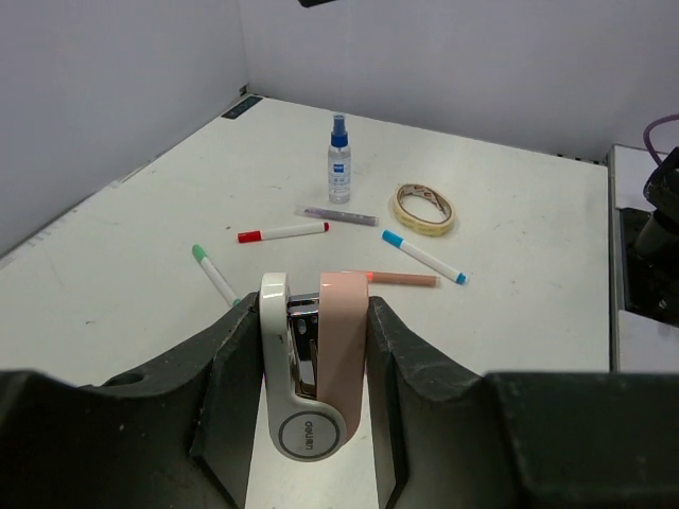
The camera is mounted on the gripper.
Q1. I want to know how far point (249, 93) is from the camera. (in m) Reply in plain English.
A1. The camera sees point (249, 93) at a depth of 0.933 m.

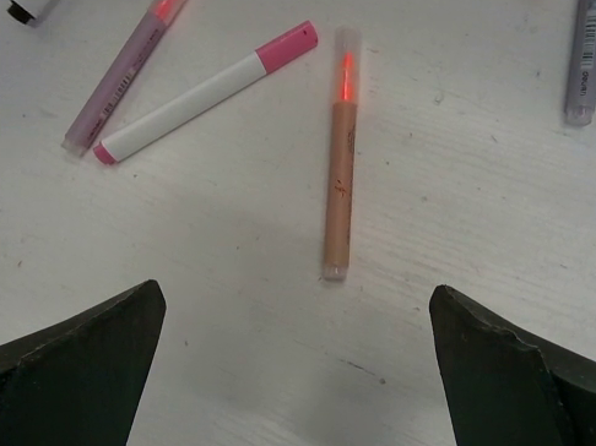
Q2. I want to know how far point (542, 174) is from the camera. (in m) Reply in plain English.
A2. The camera sees point (542, 174) at a depth of 0.211 m.

